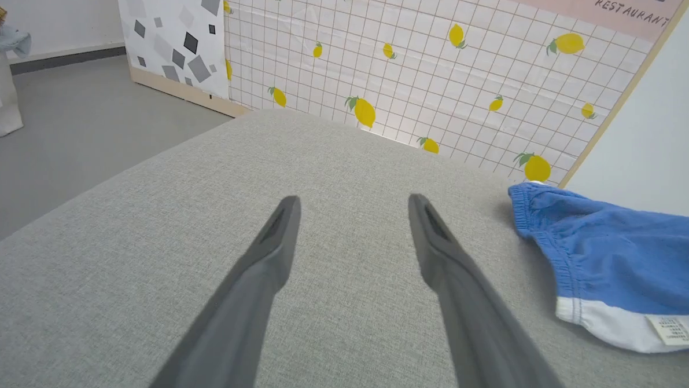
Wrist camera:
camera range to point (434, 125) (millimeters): 907
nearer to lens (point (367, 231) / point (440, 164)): point (367, 231)
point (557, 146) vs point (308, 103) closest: point (557, 146)
